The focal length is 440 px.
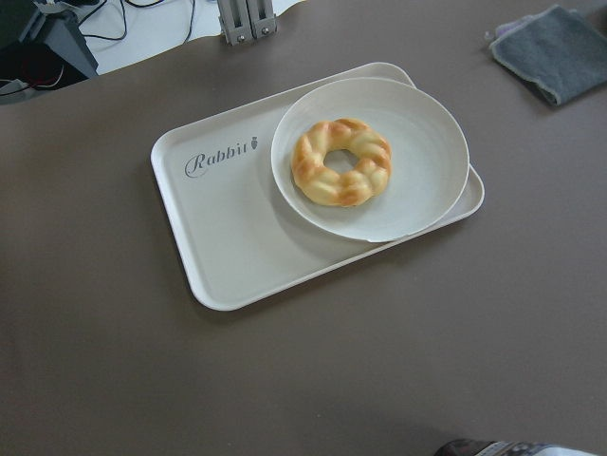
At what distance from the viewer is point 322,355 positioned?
0.390 metres

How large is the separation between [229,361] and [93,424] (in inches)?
4.90

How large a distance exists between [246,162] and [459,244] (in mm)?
236

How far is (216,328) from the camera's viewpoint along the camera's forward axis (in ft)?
1.326

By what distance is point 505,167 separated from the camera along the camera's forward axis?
0.463 meters

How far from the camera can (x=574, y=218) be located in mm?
435

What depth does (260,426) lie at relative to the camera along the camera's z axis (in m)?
0.368

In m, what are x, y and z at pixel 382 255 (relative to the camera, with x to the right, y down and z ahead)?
(0.076, 0.024, 0.427)

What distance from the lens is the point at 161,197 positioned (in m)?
0.466

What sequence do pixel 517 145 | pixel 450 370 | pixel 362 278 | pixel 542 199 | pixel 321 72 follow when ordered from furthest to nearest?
pixel 321 72 > pixel 517 145 > pixel 542 199 > pixel 362 278 > pixel 450 370

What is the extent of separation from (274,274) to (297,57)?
0.927 feet

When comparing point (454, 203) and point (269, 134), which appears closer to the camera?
point (454, 203)

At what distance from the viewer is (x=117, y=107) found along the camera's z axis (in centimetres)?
52.2

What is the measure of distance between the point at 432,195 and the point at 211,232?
22.6cm

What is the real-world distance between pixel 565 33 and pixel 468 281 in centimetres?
34.9

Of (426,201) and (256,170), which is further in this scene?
(256,170)

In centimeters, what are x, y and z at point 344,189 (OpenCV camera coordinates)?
(4.0, -4.0, 42.8)

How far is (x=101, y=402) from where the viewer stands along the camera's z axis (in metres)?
0.381

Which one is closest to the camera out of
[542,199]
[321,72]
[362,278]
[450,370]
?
[450,370]

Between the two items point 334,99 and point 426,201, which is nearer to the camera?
point 426,201

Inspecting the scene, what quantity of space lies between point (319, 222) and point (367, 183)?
6.1 cm

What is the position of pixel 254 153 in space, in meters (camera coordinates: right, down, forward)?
(-0.054, -0.085, 0.484)

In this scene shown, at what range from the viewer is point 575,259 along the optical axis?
1.367 feet
